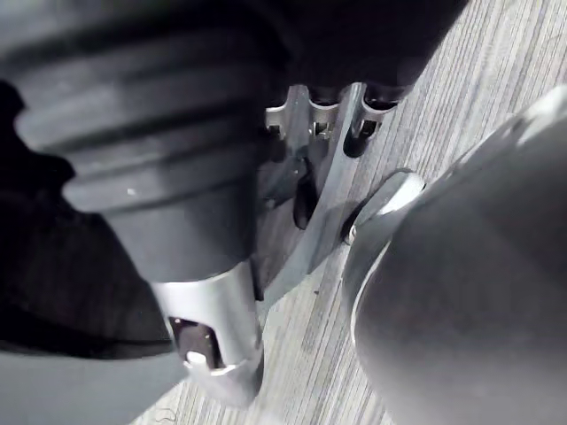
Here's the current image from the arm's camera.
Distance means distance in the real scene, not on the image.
Operator: distance between the point at 442,182 and the point at 392,309?
Robot: approximately 7.3 cm
Operator: What depth does the camera see the point at 213,407 at?
Robot: approximately 67.2 cm
Operator: I'd like to know which is nearer the camera: the point at 392,309 or the point at 190,356.
Robot: the point at 190,356
Operator: which is nearer, the point at 278,112 or the point at 197,349
Robot: the point at 197,349
Operator: Work out how far the point at 442,182 is from the camera's viewpoint.
Robot: approximately 14.4 cm
